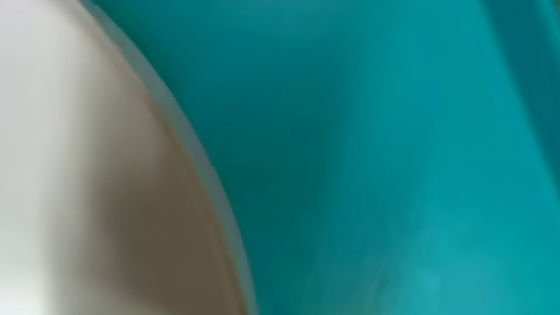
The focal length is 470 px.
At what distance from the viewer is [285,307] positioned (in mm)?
200

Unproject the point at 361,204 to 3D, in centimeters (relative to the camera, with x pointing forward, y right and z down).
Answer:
(19.1, 3.3, 1.9)

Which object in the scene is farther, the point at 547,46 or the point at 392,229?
the point at 392,229

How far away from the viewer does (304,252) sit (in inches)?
7.67

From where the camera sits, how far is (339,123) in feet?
0.61

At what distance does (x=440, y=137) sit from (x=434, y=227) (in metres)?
0.04

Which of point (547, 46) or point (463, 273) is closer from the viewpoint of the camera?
point (547, 46)

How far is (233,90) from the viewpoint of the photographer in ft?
0.60

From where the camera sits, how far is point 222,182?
0.620ft

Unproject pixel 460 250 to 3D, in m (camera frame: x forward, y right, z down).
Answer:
(0.194, 0.075, 0.039)

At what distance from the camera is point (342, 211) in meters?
0.19

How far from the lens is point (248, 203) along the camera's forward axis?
191mm

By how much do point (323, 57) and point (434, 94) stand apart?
1.75 inches

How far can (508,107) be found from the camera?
0.601ft

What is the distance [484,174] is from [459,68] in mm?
43

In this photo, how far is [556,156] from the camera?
18.2cm

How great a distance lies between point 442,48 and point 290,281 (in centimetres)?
10.9

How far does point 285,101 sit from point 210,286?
0.10m

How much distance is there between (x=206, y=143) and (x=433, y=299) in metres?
0.12

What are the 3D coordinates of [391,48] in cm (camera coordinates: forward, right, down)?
(17.9, 4.1, -4.0)
